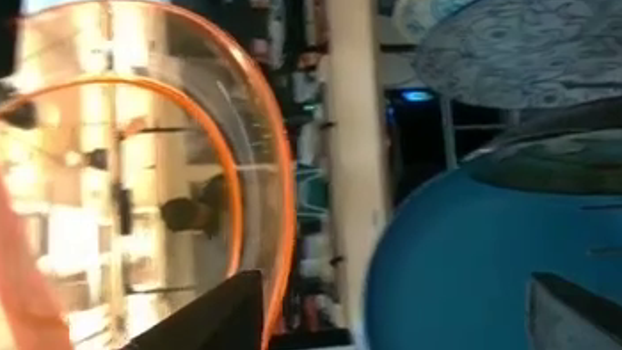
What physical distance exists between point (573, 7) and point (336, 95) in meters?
2.105

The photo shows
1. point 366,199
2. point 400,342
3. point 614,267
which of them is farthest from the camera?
point 366,199

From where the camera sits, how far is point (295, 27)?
2.982 m

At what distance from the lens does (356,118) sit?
212.8cm

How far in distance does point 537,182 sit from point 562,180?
0.060 feet

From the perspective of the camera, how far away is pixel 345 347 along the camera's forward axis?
205.0 cm

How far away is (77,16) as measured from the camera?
191 millimetres

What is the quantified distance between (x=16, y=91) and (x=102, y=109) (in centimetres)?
2.6

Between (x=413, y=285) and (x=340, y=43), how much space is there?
196.7 centimetres

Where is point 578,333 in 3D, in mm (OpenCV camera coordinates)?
(40, 24, 83)

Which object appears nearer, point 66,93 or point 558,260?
point 66,93

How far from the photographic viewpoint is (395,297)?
514 mm

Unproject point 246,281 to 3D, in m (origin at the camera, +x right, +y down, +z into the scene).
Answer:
(-0.011, 0.018, 0.100)

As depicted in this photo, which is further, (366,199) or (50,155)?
(366,199)

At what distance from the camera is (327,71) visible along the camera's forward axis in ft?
8.735

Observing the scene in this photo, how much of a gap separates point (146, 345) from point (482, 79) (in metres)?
0.437

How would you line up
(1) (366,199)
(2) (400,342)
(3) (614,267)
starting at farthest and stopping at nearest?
(1) (366,199) → (2) (400,342) → (3) (614,267)

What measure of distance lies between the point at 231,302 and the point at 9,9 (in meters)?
0.146

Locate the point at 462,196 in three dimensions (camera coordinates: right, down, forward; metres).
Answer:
(0.134, 0.019, 0.498)

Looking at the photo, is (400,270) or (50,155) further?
(400,270)

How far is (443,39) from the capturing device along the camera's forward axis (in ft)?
1.325

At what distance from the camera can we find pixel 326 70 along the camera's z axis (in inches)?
104.82

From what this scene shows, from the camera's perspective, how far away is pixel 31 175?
183 millimetres
